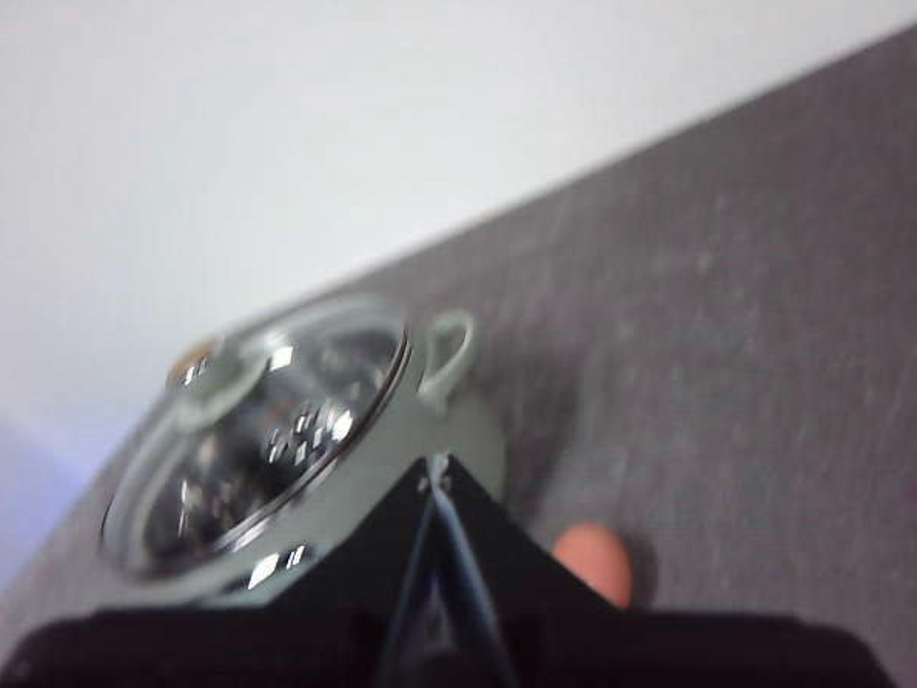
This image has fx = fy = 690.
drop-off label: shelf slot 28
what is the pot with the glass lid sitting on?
a grey surface
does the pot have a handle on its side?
yes, there's a small looped handle on its side.
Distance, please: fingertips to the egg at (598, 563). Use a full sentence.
The straight-line distance between the gripper tips and the egg at (598, 563) is 240 mm.
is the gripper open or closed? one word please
closed
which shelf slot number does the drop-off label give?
the label gives shelf slot 28.
